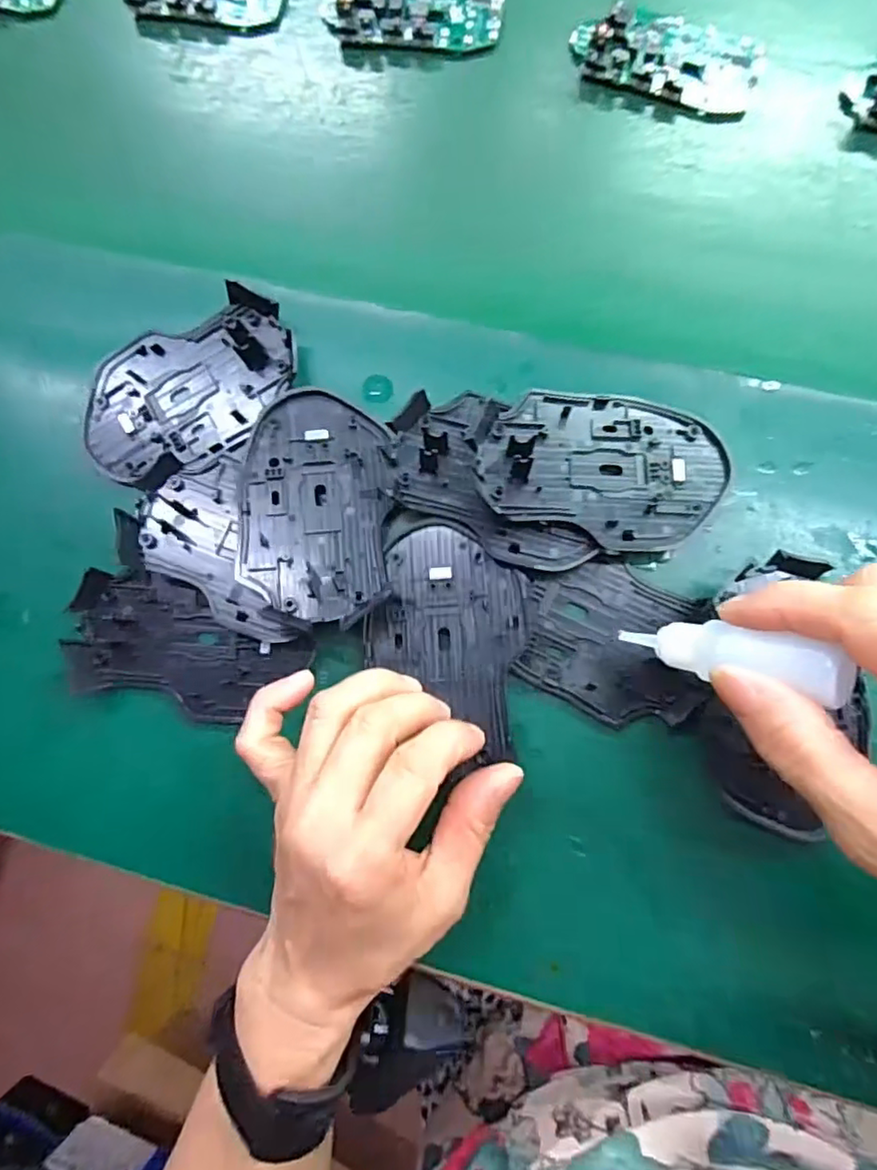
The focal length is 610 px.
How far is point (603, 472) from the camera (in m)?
0.265
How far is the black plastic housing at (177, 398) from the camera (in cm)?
29.9
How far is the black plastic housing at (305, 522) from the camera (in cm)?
28.2
